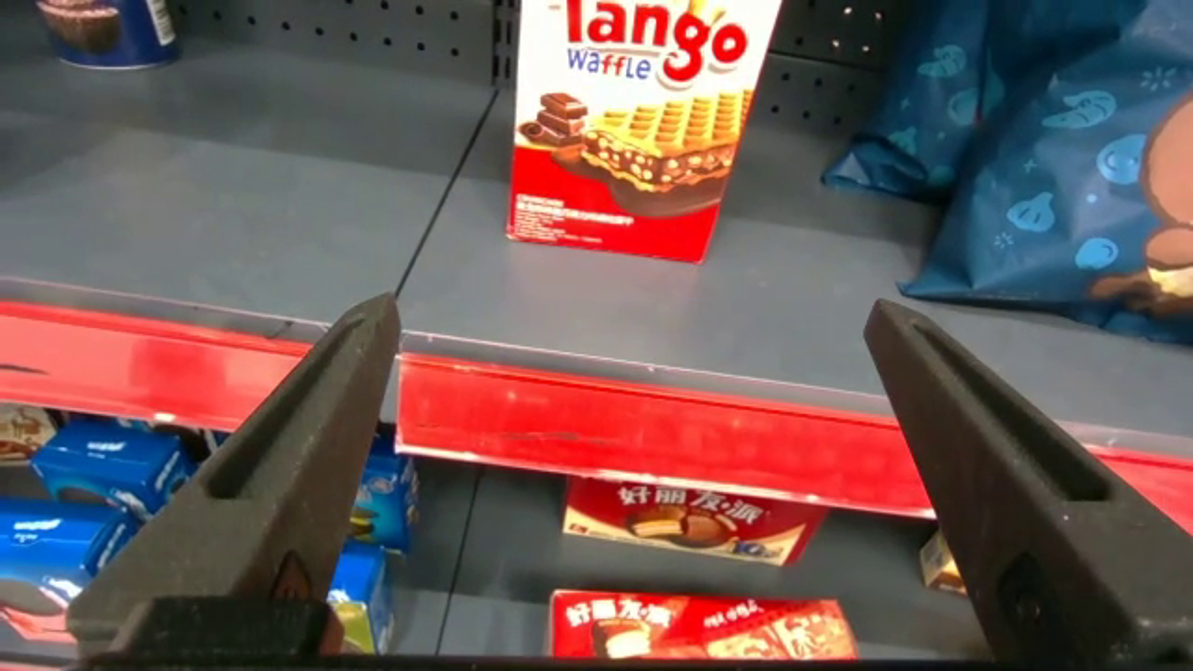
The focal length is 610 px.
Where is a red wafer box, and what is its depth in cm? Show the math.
Location: (610, 625)
Opposite edges: (550, 623), (850, 634)
Size in pixels = sqrt((850 - 550)^2 + (634 - 623)^2) = 300 px
Physical size ≈ 25.7 cm
Depth = focal length * physical size / size in pixels = 610 * 25.7 / 300 = 52.3 cm
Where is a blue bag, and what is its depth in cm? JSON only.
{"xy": [1067, 233], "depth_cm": 29.3}
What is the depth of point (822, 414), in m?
0.256
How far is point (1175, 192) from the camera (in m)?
0.275
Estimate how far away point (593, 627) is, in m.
0.492
